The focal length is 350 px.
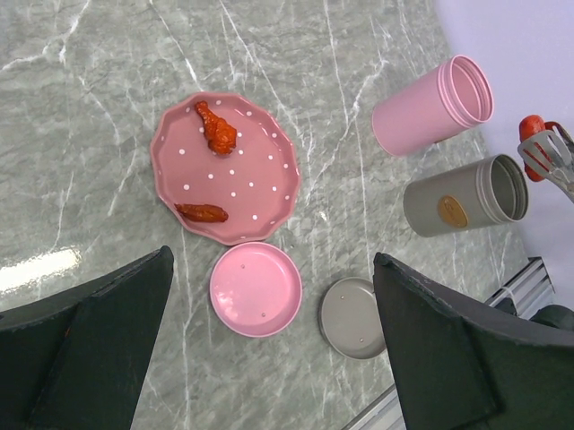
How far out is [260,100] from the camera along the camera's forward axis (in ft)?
1.655

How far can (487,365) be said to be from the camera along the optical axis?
0.065 m

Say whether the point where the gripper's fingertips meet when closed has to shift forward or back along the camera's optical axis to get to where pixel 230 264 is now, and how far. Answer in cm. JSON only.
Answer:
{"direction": "forward", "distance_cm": 27.9}

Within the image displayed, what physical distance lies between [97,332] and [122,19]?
1.493 feet

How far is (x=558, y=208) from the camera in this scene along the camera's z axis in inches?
30.29

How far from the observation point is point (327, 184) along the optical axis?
539mm

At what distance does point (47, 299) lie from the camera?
9.1 centimetres

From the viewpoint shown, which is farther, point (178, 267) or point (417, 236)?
point (417, 236)

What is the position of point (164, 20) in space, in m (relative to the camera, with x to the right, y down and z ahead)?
(-0.158, -0.257, 0.452)

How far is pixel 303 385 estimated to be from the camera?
0.455 meters

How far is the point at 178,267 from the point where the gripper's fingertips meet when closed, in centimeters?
28.2

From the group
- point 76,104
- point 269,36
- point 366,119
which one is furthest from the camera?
point 366,119

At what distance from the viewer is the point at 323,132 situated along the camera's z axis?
1.819 feet

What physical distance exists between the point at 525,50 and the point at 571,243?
1.417 feet

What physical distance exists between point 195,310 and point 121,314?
313 millimetres

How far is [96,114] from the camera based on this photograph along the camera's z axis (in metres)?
0.389

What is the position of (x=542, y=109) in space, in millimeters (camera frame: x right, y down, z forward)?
(545, -229, 739)

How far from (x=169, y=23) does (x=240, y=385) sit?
1.526ft

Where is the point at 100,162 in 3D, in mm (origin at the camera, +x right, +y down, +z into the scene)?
(-203, -60, 381)

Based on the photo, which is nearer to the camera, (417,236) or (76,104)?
(76,104)

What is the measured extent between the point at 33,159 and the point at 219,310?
0.814ft

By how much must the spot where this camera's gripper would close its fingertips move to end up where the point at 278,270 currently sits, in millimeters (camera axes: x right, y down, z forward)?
(-3, 51, 301)

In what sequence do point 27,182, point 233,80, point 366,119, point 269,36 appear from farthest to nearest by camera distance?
point 366,119, point 269,36, point 233,80, point 27,182

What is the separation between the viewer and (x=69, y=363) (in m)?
0.080

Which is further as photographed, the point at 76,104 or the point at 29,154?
the point at 76,104

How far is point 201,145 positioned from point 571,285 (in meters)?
0.884

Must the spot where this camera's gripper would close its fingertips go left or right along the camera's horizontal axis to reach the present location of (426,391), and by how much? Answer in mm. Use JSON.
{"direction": "right", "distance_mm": 43}
